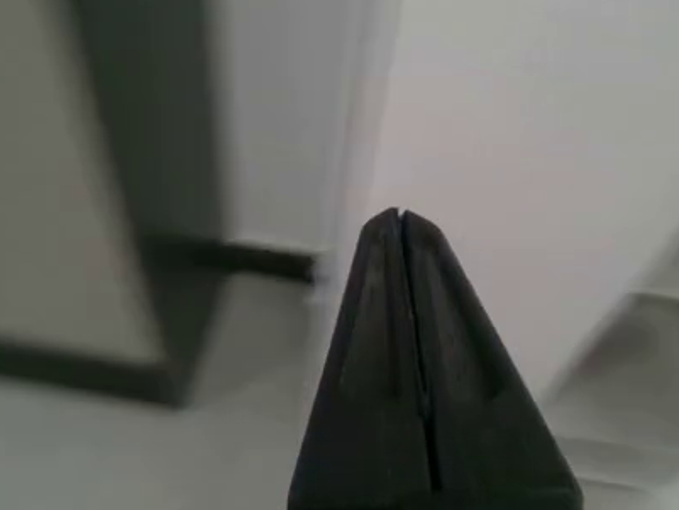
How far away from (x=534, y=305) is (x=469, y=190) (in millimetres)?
132

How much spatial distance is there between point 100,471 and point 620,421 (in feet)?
2.277

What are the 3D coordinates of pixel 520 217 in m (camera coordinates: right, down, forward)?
(0.128, -0.026, 0.386)

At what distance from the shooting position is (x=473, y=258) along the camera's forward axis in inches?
16.29

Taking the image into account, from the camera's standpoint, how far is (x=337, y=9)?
59.5 cm

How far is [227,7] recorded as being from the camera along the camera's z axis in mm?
613

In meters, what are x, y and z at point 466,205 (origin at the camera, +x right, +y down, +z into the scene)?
(0.089, -0.034, 0.382)

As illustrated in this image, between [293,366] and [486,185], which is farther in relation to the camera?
[293,366]

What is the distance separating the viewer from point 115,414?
2.614 feet

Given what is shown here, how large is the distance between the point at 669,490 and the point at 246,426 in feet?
1.825

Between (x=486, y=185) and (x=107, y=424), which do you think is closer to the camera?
(x=486, y=185)

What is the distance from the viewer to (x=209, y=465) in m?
0.769

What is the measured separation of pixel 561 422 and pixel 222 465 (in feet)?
1.508

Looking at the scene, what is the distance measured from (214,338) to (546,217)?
2.077 ft

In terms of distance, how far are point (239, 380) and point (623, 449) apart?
54.2 cm

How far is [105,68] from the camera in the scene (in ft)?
1.411

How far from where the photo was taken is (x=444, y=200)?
38.0cm

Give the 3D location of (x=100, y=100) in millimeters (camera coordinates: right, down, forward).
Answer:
(-186, -120, 432)

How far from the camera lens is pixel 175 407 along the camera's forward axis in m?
0.799

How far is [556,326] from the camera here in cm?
45.8
